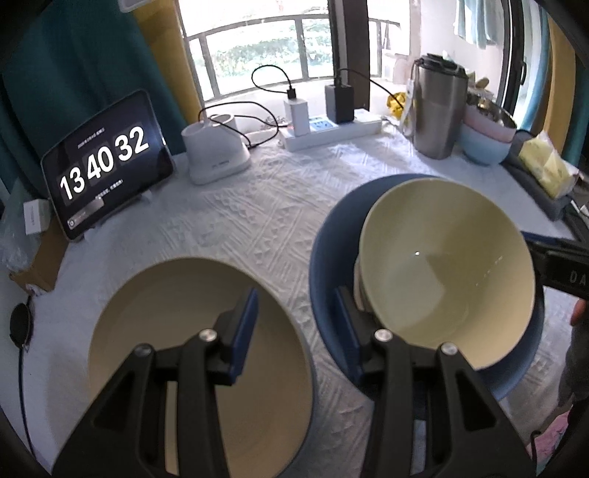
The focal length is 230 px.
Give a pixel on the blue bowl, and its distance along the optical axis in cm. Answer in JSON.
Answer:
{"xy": [331, 257], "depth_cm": 12.7}

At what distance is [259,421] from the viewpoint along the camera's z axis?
4.49 inches

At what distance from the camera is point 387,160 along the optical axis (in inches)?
11.96

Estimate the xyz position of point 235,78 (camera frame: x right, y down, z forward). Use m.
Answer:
(-0.464, -1.282, 1.448)

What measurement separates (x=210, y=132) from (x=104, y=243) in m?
0.238

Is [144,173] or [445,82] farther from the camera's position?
[144,173]

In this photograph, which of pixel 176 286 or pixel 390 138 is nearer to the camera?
pixel 176 286

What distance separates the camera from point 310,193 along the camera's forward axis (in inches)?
10.72

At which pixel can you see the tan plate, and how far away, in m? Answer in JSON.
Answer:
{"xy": [176, 331], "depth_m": 0.167}

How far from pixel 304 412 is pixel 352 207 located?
0.133 metres

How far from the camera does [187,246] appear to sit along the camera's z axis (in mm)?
237

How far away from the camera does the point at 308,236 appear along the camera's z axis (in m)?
0.231

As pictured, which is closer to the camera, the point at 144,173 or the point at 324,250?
the point at 324,250

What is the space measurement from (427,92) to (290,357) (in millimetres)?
353

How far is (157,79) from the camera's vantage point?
0.801 feet

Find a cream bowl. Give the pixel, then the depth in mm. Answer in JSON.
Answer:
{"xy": [449, 272], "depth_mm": 138}

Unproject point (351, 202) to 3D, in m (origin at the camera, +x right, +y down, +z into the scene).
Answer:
(0.039, -0.023, 0.146)

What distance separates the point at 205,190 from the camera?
298 millimetres

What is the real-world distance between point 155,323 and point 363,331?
0.180m

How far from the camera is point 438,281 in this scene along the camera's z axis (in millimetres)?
139
